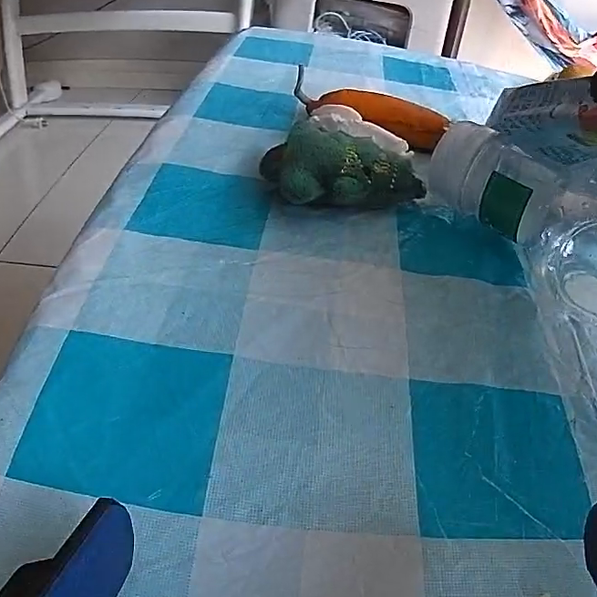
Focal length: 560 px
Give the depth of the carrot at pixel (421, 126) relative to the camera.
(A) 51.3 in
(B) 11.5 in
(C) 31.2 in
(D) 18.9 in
B
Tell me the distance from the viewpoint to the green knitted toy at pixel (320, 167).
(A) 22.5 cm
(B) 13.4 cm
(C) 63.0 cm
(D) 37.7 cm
A
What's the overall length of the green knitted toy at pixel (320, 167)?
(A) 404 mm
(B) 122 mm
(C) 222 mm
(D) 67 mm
D
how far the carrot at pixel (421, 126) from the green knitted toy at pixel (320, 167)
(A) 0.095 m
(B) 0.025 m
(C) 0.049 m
A
